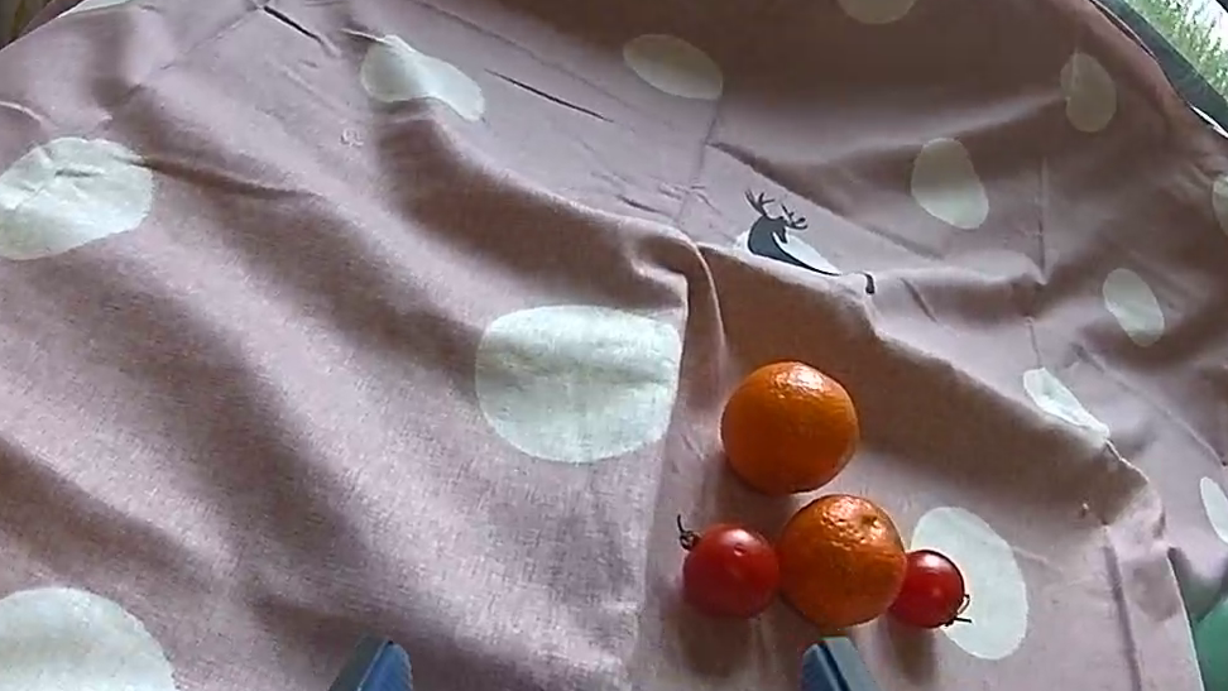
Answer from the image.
> Compared with 9 cm, is the orange located at 787,425 narrower?
Yes.
> With the pink polka-dot cloth located at 351,265 as the reference, is the orange located at 787,425 to its left or right in the image?
Right.
> To get the pink polka-dot cloth located at 351,265 to the orange located at 787,425, which way does it have to go in the frame: down or up?
Down.
